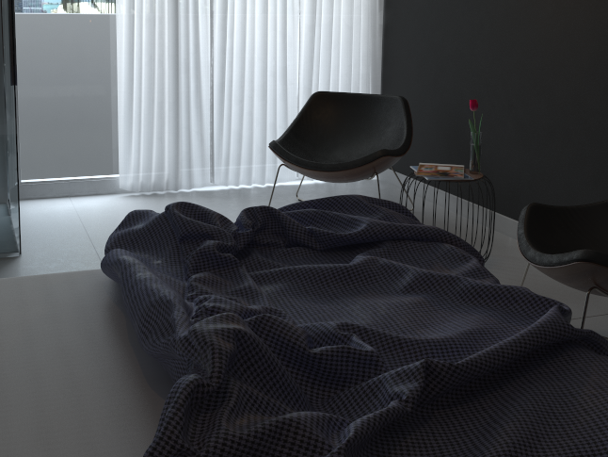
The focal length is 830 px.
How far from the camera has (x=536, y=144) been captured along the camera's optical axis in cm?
428

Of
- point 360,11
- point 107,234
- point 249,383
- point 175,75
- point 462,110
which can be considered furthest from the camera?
point 360,11

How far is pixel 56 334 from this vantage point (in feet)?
6.64

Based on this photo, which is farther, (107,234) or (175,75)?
(175,75)

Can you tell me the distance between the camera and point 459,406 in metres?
1.61

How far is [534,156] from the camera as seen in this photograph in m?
4.30

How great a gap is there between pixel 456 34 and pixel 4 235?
2760 mm

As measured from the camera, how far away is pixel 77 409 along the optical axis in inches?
65.8

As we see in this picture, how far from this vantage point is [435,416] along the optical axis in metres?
1.58

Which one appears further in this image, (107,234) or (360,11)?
(360,11)

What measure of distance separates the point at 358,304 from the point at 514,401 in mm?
513

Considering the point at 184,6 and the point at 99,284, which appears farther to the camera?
the point at 184,6

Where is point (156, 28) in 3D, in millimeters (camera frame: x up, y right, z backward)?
(1257, -931, -5126)

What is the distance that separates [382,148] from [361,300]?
2949mm

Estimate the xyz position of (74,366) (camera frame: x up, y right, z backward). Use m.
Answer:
(-0.30, -0.50, -1.86)

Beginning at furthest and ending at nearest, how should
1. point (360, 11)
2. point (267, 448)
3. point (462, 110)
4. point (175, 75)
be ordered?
1. point (360, 11)
2. point (175, 75)
3. point (462, 110)
4. point (267, 448)

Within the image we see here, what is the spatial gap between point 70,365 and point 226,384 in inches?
23.9

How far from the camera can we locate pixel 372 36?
5682mm

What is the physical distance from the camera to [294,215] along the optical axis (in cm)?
247

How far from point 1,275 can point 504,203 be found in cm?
262

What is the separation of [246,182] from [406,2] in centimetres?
160

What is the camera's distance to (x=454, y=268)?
2202 millimetres

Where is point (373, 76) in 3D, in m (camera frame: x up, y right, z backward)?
(1.06, 0.48, -5.76)
